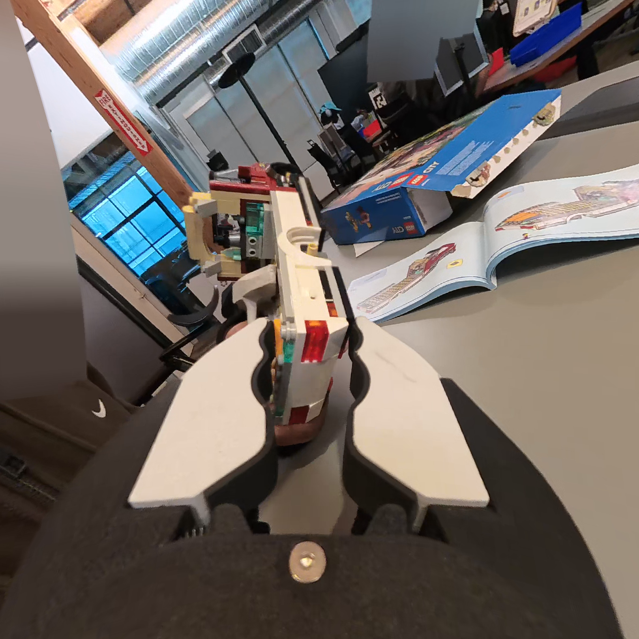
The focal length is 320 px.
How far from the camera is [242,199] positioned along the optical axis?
18.5 centimetres

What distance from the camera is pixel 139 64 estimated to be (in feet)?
12.646

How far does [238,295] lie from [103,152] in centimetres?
520.0

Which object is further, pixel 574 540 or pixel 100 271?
pixel 100 271

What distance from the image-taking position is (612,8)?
1810 mm

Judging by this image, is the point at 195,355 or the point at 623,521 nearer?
the point at 623,521

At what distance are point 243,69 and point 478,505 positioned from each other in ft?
12.184

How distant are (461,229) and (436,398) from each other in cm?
33.9

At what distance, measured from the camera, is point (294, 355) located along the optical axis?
0.396 ft

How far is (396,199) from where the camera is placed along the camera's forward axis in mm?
453

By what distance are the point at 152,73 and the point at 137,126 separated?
2458mm

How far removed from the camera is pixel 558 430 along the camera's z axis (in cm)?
16.7

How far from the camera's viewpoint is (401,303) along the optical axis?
34.5 centimetres

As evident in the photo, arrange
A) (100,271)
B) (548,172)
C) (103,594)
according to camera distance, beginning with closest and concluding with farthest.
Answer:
(103,594) < (548,172) < (100,271)

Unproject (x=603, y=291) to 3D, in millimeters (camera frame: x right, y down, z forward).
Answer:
(192, -17, 221)

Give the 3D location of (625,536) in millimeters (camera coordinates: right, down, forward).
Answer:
(122, 87, 122)

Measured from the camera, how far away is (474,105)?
1.899m

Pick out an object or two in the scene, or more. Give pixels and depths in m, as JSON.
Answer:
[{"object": "blue set box", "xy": [428, 184], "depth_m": 0.408}, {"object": "open instruction booklet", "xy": [510, 242], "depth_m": 0.267}, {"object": "model", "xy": [301, 283], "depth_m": 0.131}]
